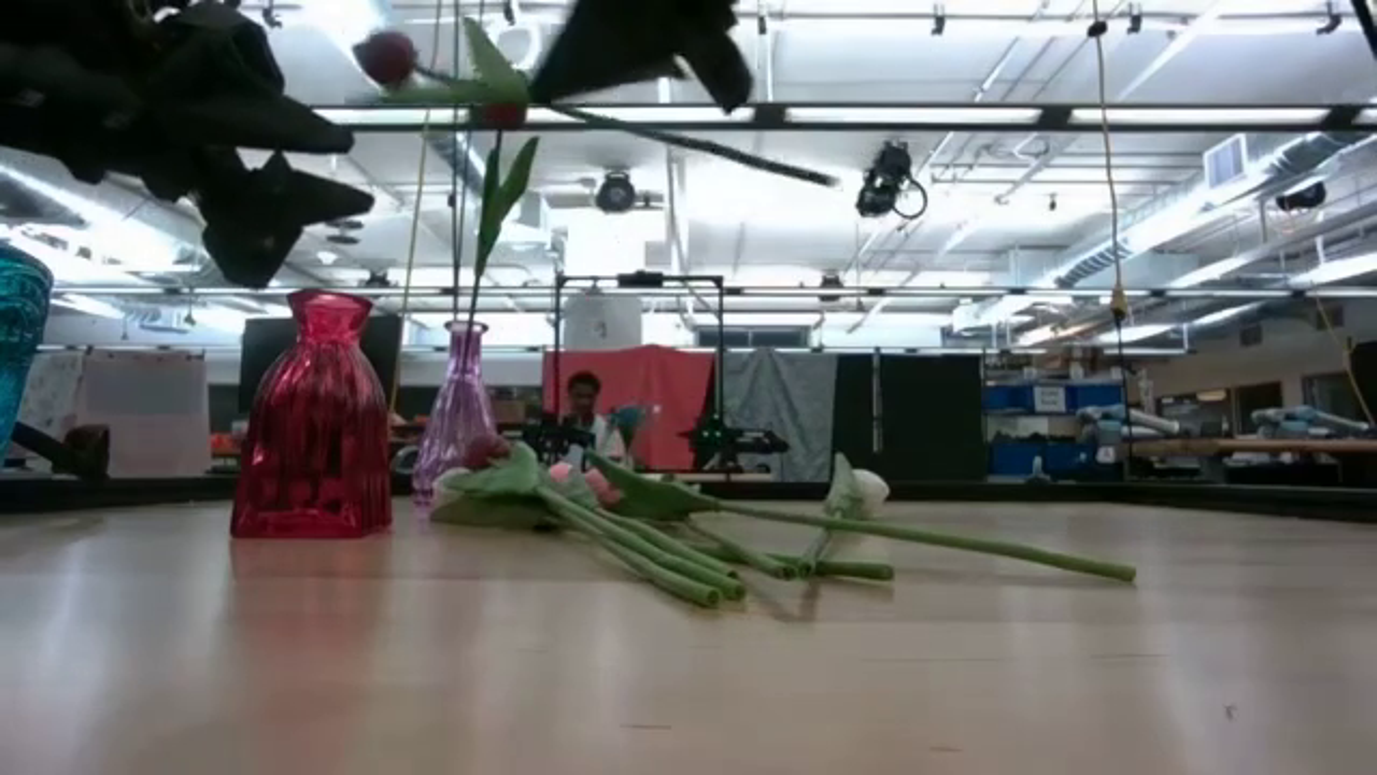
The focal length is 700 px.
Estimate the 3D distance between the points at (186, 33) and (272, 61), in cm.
8.6
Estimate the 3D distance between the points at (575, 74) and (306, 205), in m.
0.165
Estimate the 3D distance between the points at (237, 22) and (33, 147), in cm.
11.9
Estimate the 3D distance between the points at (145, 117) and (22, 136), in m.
0.070
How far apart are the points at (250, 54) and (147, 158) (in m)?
0.090
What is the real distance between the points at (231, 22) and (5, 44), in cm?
9.9
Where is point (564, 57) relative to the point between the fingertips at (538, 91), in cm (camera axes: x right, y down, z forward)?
1.6, -1.0, -1.7
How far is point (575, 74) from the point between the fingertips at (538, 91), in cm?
2.7
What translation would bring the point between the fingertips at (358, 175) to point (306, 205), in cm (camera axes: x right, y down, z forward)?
-3.4, 1.3, 1.3
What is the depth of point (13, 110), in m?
0.341
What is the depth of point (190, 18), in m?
0.375
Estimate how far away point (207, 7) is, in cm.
38.1
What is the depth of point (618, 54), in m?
0.340
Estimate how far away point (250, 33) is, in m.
0.389
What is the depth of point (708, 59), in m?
0.409
